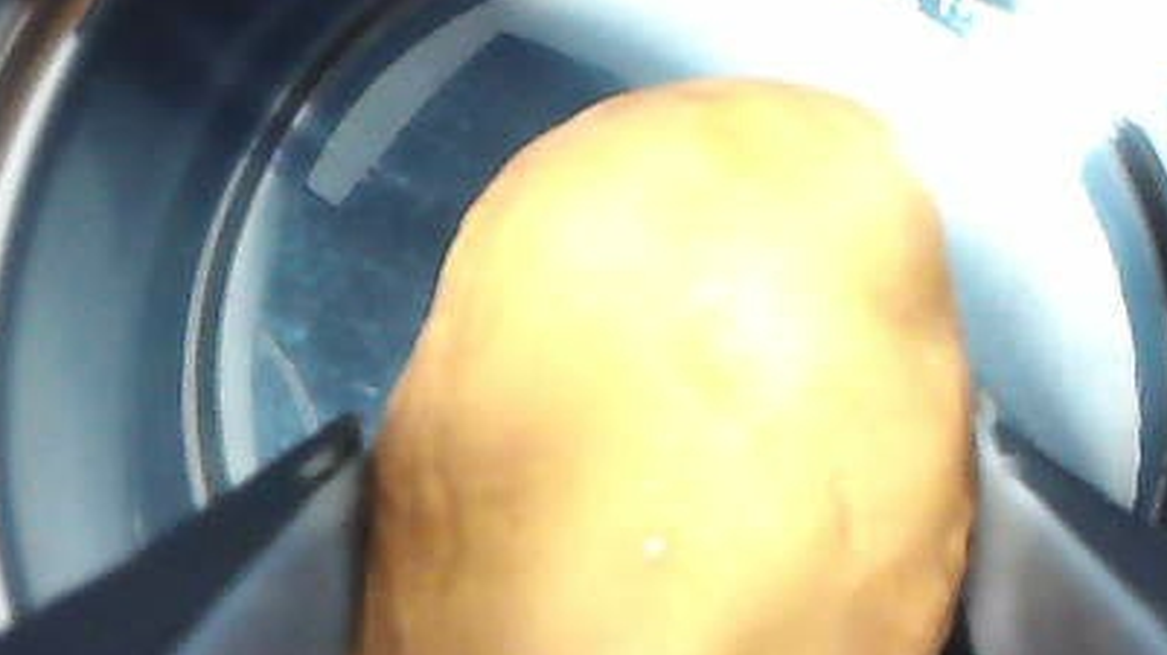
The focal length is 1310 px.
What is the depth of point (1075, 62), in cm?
17.5
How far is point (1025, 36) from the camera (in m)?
0.178
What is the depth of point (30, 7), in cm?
14.7
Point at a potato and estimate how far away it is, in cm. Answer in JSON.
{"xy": [662, 464], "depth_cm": 10.7}
